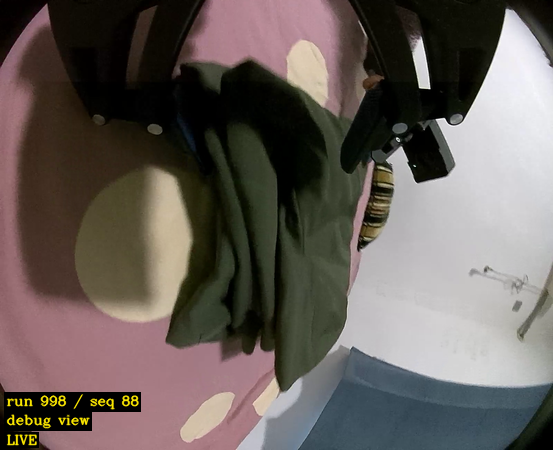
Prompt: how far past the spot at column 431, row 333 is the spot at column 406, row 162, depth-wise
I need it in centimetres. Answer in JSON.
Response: {"estimate_cm": 22.7}

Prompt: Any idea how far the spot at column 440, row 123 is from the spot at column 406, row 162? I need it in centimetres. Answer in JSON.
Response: {"estimate_cm": 37.5}

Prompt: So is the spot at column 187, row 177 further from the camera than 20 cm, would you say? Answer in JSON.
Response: {"estimate": false}

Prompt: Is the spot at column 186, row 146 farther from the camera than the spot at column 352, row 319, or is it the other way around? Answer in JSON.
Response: {"estimate": "spot at column 352, row 319"}

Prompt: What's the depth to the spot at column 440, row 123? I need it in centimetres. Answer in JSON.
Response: {"estimate_cm": 90.5}

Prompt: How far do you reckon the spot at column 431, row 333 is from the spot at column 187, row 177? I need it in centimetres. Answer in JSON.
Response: {"estimate_cm": 139.5}

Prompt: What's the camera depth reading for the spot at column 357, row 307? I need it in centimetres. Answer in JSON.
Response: {"estimate_cm": 114.5}

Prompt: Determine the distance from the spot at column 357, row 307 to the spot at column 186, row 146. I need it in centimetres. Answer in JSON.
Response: {"estimate_cm": 129.7}

